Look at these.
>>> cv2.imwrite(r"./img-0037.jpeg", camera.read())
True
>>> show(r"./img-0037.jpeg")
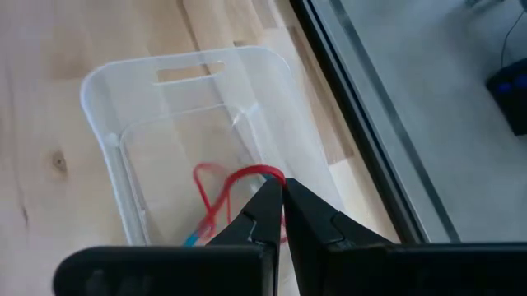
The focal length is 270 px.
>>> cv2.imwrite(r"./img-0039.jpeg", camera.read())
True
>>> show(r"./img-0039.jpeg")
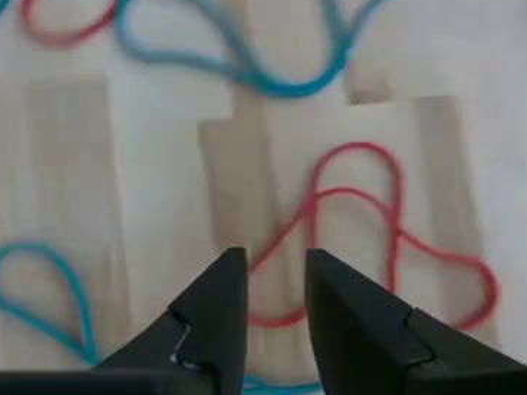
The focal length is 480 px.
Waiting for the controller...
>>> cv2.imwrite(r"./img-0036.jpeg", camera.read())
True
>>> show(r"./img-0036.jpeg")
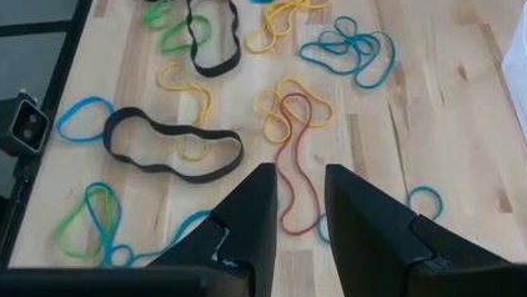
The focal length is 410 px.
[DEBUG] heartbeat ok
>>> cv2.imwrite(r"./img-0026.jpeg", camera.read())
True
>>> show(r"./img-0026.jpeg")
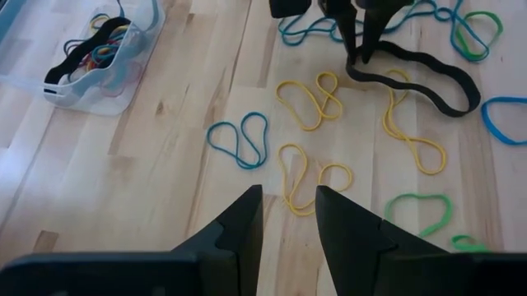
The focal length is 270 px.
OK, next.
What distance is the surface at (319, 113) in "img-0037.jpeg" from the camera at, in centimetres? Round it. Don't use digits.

Thirty centimetres.

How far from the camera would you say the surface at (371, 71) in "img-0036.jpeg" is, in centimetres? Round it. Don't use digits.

Forty-three centimetres.

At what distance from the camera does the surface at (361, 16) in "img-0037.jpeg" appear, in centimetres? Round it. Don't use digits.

One hundred seventy-four centimetres.

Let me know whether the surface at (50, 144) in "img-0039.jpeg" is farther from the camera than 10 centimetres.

Yes.

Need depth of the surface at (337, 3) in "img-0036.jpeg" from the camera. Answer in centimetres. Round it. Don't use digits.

Forty-nine centimetres.

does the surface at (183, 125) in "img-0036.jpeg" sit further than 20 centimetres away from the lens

Yes.

